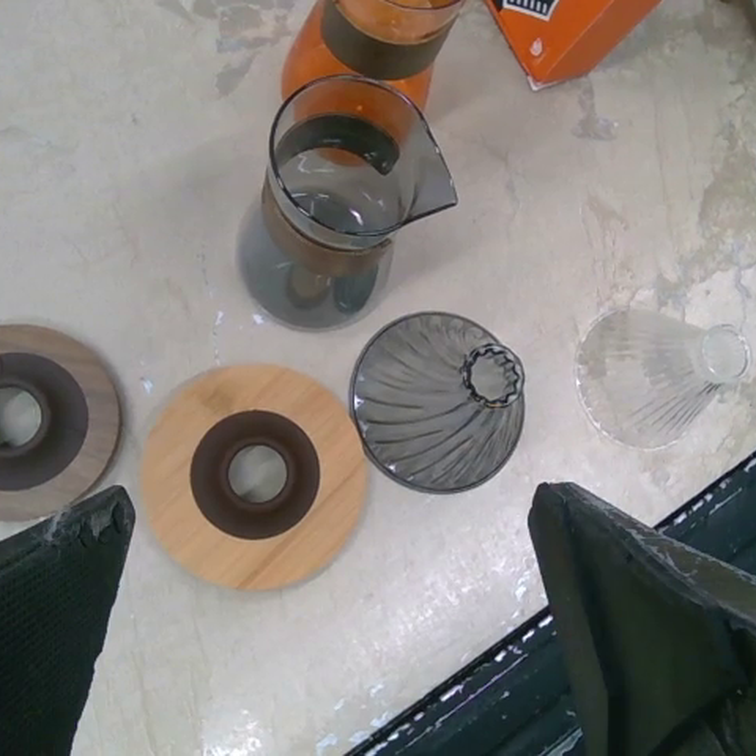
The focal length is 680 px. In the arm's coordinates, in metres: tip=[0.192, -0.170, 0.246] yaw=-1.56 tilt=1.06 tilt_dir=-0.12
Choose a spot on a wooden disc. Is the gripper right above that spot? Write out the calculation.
Wooden disc: at (238, 392)
Going straight down, the gripper lands at: (267, 517)
Error right in the image: about -0.018 m
Error up in the image: about 0.066 m
Image right, in the arm's axes = (cos(yaw), sin(yaw)) = (cos(-1.56), sin(-1.56)) = (0.011, -1.000)
Image up, in the arm's axes = (-sin(yaw), cos(yaw)) = (1.000, 0.011)
Move = error right * image right + error up * image up = -0.018 * (0.011, -1.000) + 0.066 * (1.000, 0.011) = (0.066, 0.019) m
Target = tip + move = (0.192, -0.170) + (0.066, 0.019) = (0.258, -0.151) m
Distance to move = sqrt(0.066^2 + 0.019^2) = 0.069 m
Lined up (within 0.02 m)? 0.069 >= 0.02, so no
